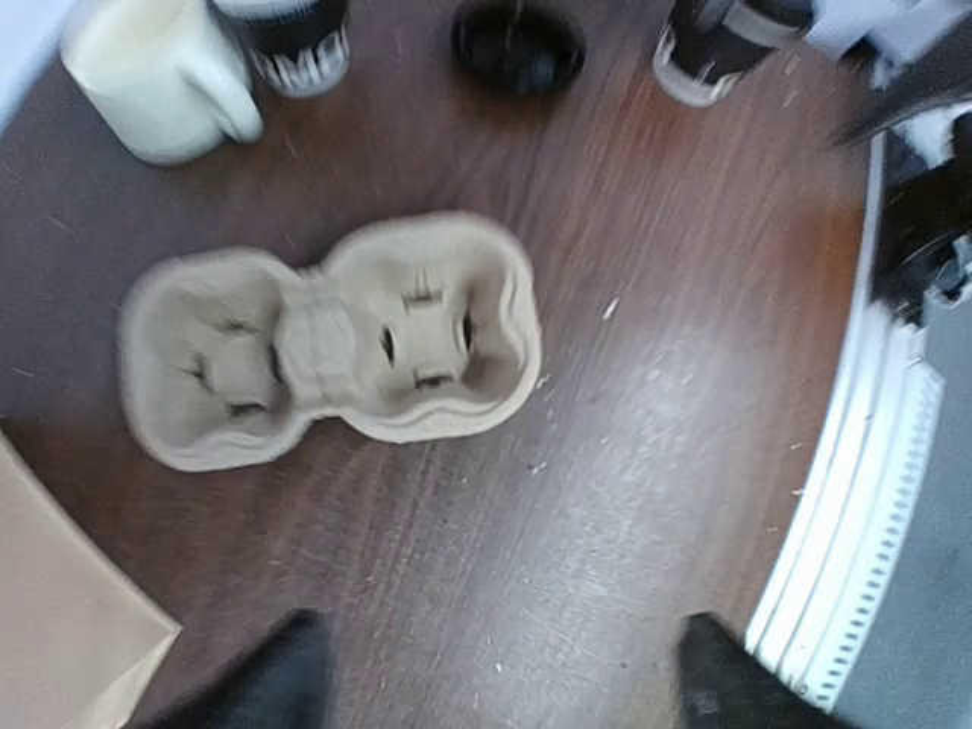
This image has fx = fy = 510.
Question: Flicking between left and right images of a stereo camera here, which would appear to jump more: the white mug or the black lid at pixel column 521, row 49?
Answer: the white mug

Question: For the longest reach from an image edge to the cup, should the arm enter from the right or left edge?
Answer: right

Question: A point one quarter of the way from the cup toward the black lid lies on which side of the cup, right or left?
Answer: right

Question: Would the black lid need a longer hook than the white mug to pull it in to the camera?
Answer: yes

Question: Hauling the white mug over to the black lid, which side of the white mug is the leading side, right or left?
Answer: right

